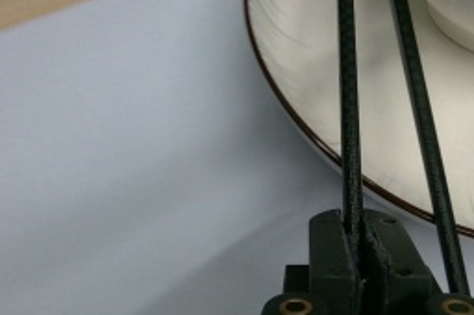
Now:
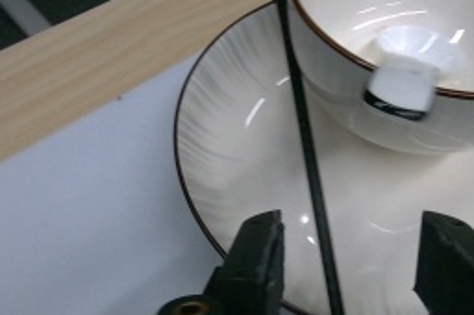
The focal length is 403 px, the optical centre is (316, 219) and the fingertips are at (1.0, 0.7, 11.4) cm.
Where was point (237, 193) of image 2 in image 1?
[309, 78]
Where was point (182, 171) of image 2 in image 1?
[255, 33]
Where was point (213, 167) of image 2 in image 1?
[281, 46]
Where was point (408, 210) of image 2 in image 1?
out of view
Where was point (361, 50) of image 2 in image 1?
out of view
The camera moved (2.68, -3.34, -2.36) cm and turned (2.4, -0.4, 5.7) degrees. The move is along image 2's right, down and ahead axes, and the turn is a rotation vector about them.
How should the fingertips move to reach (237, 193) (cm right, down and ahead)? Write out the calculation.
In image 1: (309, 78)
Lens distortion: small
Without the rotation = (309, 78) rotated by (-2.4, 0.4, -5.7) degrees = (299, 98)
Shift in y = 98 - 193 = -95 px
Pixels from centre = 98 - 219 = -121 px
Depth = (focal length * move down - pixels from centre * move ahead) / shift = (403 * (-3.34) - (-121) * (-2.36)) / (-95) = (-1346.02 - 285.56) / (-95) = -1631.58 / (-95) = 17.2 cm
Right of the camera = (x - centre x) * depth / focal length = (237 - 316) * 17.2 / 403 = -3.4 cm
Down from the camera = (y - centre y) * depth / focal length = (193 - 219) * 17.2 / 403 = -1.1 cm
From the fingertips = (right, down, depth) - fingertips = (-3.4, -1.1, 17.2) - (1.0, 0.7, 11.4) = (-4.4, -1.8, 5.8) cm
Would closing now pinch that exact spot? no
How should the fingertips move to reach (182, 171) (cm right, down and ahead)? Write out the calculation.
In image 1: (255, 33)
Lens distortion: small
Without the rotation = (255, 33) rotated by (-2.4, 0.4, -5.7) degrees = (242, 60)
Shift in y = 60 - 171 = -111 px
Pixels from centre = 60 - 219 = -159 px
Depth = (focal length * move down - pixels from centre * move ahead) / shift = (403 * (-3.34) - (-159) * (-2.36)) / (-111) = (-1346.02 - 375.24) / (-111) = -1721.26 / (-111) = 15.5 cm
Right of the camera = (x - centre x) * depth / focal length = (182 - 316) * 15.5 / 403 = -5.2 cm
Down from the camera = (y - centre y) * depth / focal length = (171 - 219) * 15.5 / 403 = -1.8 cm
From the fingertips = (right, down, depth) - fingertips = (-5.2, -1.8, 15.5) - (1.0, 0.7, 11.4) = (-6.2, -2.5, 4.1) cm
Would closing now pinch that exact spot? no
